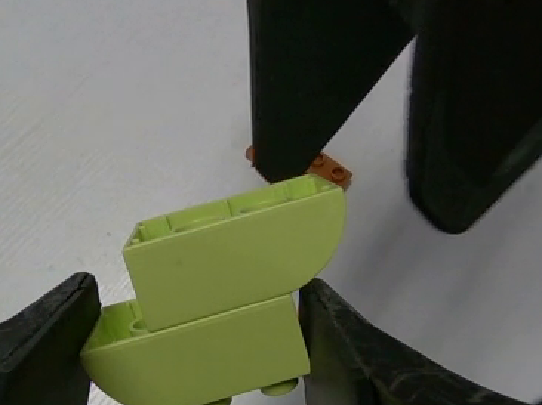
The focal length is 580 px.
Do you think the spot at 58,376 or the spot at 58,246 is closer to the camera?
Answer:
spot at 58,376
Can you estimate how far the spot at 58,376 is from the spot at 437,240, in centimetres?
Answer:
30.6
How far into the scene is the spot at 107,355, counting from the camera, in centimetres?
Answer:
11.9
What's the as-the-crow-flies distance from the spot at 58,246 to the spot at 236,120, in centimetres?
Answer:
14.4
